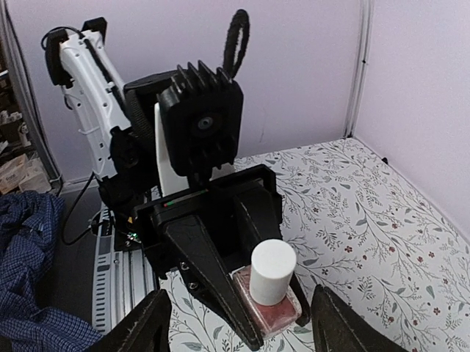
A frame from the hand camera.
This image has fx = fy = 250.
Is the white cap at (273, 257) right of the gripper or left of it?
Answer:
Right.
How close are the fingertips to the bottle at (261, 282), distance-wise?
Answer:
About 21 mm.
